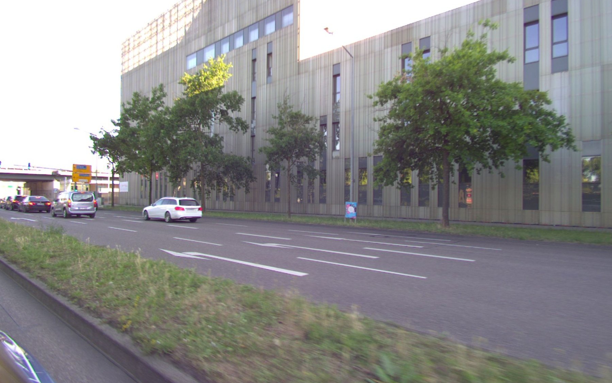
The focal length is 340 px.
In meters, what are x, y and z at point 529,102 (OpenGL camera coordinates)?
(9.05, 3.50, -14.08)

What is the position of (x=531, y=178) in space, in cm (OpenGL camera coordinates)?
(1296, 72, -2006)

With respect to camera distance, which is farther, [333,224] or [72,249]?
[333,224]

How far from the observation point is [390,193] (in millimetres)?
25292

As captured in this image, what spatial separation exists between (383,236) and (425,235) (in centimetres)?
205

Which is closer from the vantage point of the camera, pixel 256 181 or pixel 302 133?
pixel 302 133

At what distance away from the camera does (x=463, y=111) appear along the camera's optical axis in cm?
1413

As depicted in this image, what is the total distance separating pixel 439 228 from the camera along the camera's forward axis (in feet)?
51.8

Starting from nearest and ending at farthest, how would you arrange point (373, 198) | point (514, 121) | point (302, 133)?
point (514, 121) < point (302, 133) < point (373, 198)

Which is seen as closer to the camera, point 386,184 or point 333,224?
point 333,224

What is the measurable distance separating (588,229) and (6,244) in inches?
830

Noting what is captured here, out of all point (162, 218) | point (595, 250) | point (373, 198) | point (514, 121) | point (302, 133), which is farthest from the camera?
point (373, 198)

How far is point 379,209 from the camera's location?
25.8 m

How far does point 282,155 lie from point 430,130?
33.3 ft

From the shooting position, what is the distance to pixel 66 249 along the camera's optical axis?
7322 mm

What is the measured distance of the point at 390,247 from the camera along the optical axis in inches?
419

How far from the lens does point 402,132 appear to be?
15712 mm

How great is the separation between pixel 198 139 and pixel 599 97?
86.4 ft

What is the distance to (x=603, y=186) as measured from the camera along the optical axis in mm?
17906

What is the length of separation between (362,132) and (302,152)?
6.21 metres

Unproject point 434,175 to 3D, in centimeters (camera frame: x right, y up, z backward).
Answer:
(749, 93, -2010)

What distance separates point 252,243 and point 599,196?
18328mm

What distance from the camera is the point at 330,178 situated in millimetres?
28764
